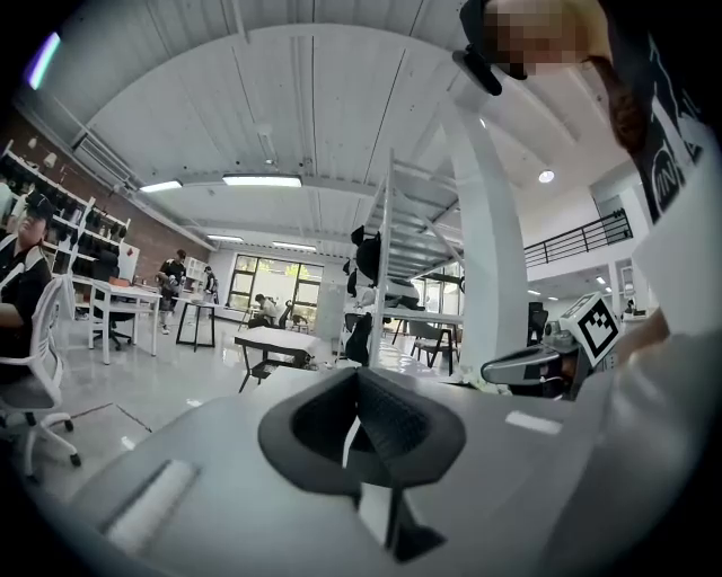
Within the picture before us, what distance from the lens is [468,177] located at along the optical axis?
2.637ft

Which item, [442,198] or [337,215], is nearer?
[442,198]

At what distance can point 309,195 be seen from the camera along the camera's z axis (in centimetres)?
285.7

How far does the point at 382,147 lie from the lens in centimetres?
175.5

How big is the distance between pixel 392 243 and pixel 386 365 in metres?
0.939

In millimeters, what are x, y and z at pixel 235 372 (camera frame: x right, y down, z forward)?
(-1609, 1135, 1801)

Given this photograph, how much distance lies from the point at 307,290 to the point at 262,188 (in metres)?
2.714

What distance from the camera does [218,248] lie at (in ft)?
13.870

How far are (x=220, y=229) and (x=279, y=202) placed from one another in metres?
2.315

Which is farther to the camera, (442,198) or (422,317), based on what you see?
(442,198)

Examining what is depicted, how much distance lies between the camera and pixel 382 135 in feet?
5.222

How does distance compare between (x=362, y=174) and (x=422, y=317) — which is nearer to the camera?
(x=422, y=317)

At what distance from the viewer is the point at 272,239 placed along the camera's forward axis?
429.0 centimetres

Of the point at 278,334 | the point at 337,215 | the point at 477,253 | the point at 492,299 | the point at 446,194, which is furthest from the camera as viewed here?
the point at 337,215

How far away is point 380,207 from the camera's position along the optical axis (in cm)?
137.4

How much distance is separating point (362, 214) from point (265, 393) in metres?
3.490

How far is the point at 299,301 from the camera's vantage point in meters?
4.460

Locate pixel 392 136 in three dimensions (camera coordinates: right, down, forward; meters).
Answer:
(0.394, -1.743, 1.587)

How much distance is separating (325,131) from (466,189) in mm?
1802

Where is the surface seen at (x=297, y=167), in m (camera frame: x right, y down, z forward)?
(-0.918, -1.796, 2.181)

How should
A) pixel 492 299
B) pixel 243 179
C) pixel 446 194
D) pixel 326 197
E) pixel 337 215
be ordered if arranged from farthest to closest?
pixel 337 215
pixel 326 197
pixel 243 179
pixel 446 194
pixel 492 299

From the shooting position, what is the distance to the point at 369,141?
5.570 ft

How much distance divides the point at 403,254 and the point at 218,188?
12.407 ft
